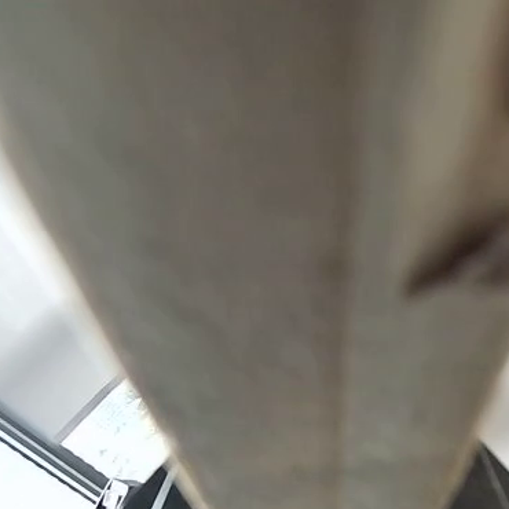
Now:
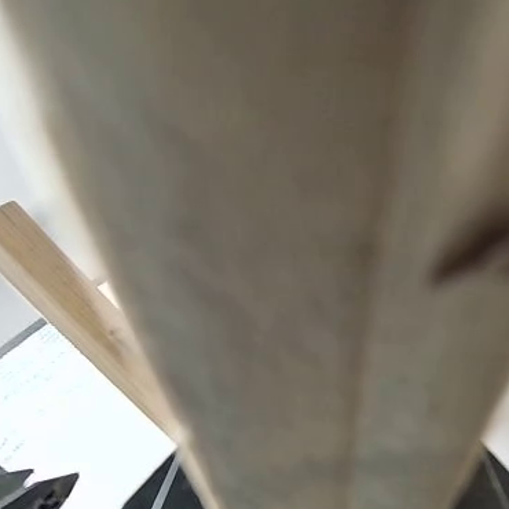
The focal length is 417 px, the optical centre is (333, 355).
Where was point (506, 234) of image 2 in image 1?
on the gripper
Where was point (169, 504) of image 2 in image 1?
on the gripper
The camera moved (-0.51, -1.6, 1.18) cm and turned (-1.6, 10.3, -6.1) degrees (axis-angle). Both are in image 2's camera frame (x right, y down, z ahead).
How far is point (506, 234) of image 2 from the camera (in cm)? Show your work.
Same point in image 1: it moves with the camera, so can't triangulate
Estimated depth ≈ 3.9 cm
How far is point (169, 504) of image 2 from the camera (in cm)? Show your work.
Same point in image 1: it moves with the camera, so can't triangulate
Estimated depth ≈ 6.6 cm
